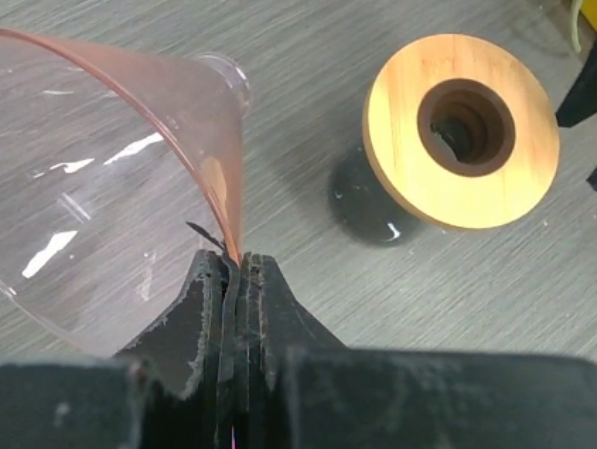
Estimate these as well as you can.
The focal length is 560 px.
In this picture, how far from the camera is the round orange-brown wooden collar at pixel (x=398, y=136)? Approx. 31.8 centimeters.
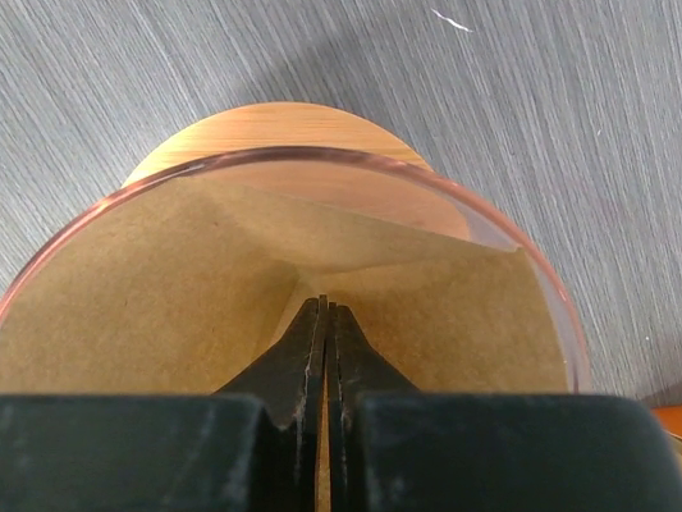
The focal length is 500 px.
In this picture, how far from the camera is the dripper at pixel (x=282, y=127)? Approx. 14.1 centimeters.
